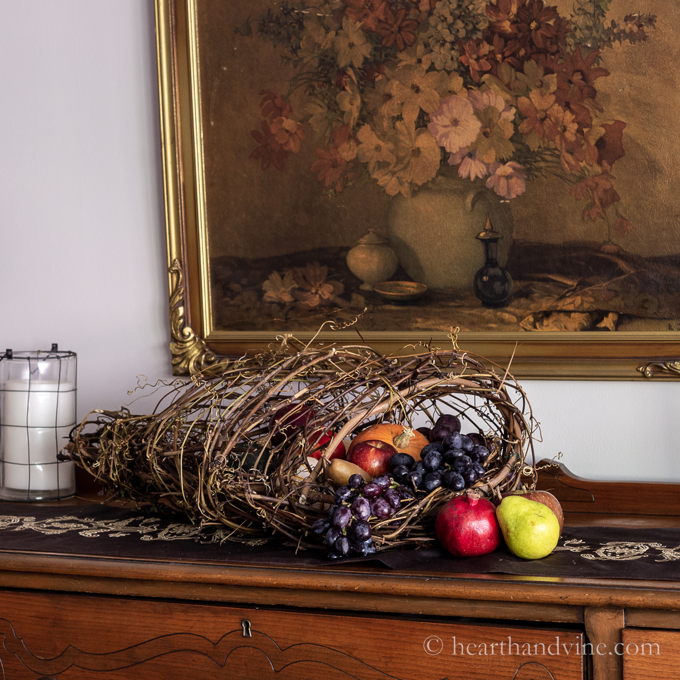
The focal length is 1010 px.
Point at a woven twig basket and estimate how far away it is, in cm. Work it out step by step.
Position in the image: (281, 479)
Edge pixels: (73, 459), (529, 408)
Size in pixels = √((529 - 73)² + (459 - 408)²) = 459 px
Real size ≈ 63.8 cm
Depth = focal length · real size / size in pixels = 1010 · 63.8 / 459 = 140.4 cm
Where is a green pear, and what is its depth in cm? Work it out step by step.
Position in the image: (527, 527)
Edge pixels: (502, 500), (551, 552)
Size in pixels = √((551 - 502)² + (552 - 500)²) = 71 px
Real size ≈ 8.9 cm
Depth = focal length · real size / size in pixels = 1010 · 8.9 / 71 = 126.6 cm
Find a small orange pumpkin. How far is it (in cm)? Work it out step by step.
Position in the image: (392, 438)
Edge pixels: (356, 435), (429, 442)
Size in pixels = √((429 - 356)² + (442 - 435)²) = 73 px
Real size ≈ 10.2 cm
Depth = focal length · real size / size in pixels = 1010 · 10.2 / 73 = 141.1 cm
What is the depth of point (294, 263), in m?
1.748
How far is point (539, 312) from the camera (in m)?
1.642
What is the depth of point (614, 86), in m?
1.597
